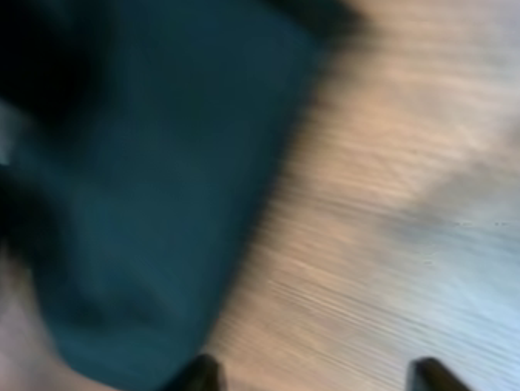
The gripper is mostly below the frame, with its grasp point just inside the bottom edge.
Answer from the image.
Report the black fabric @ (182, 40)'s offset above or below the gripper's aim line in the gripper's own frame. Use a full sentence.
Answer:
For the arm to point straight at the black fabric @ (182, 40), its up/down shift in the gripper's own frame is 0.049 meters up.
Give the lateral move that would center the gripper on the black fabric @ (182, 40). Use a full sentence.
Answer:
The off-center distance of the black fabric @ (182, 40) from the gripper centerline is 0.045 meters left.
